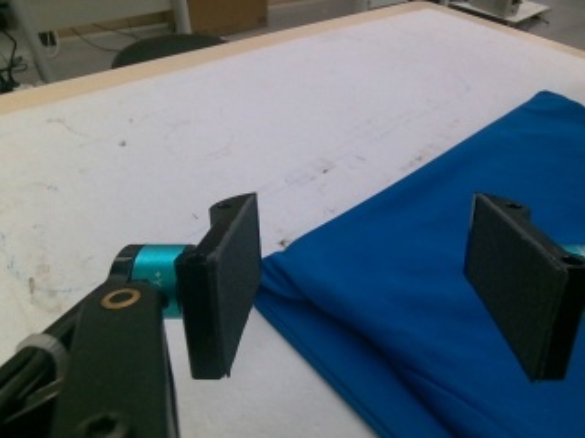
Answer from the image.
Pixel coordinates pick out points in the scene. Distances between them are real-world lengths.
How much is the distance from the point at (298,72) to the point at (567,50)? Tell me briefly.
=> Around 374 millimetres, point to point.
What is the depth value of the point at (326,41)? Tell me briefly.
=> 470 millimetres.
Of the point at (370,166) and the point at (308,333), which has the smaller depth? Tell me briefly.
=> The closer one is the point at (308,333).
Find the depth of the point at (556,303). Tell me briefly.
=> 68 millimetres or so.
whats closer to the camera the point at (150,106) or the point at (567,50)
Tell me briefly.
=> The point at (150,106), I think.
